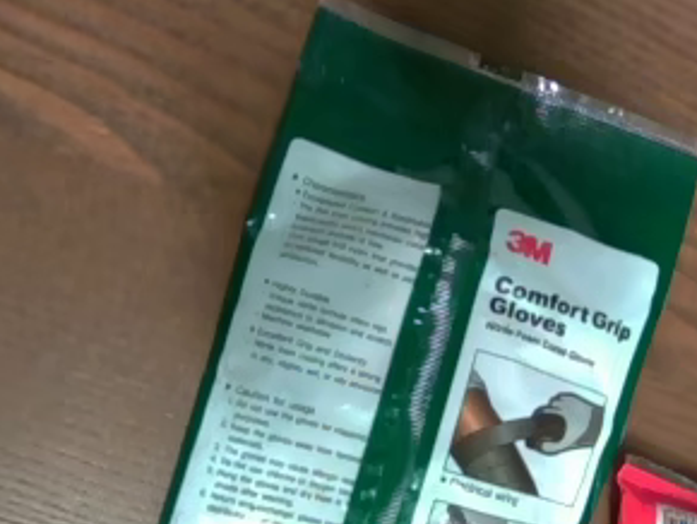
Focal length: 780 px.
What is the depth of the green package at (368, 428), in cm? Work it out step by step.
Physical size: about 13.0 cm
Opposite edges: (204, 381), (596, 495)
Size in pixels = sqrt((596 - 204)^2 + (495 - 381)^2) = 408 px
Distance from the camera = focal length * physical size / size in pixels = 780 * 13.0 / 408 = 24.9 cm
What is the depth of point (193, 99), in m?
0.248
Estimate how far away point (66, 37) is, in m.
0.242
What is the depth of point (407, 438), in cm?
23.9
